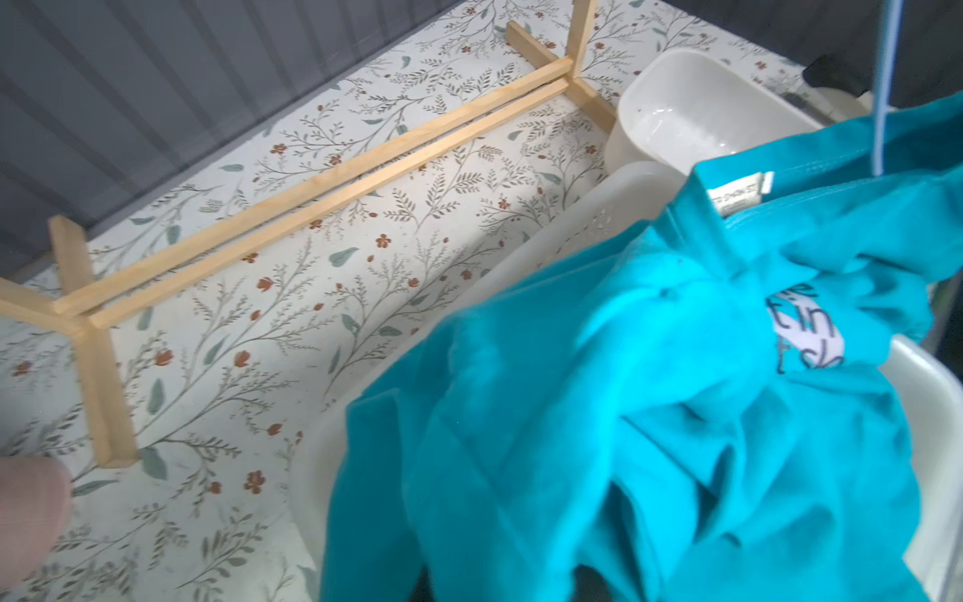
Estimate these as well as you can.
left/right distance from the fingertips to the white oval plastic tub at 640,189
Measure in cm.
=> 13.1 to the right
Forward gap along the gripper's pointing direction between gripper tips and the white oval plastic tub at 640,189 (cm)? Digits only.
=> 22.5
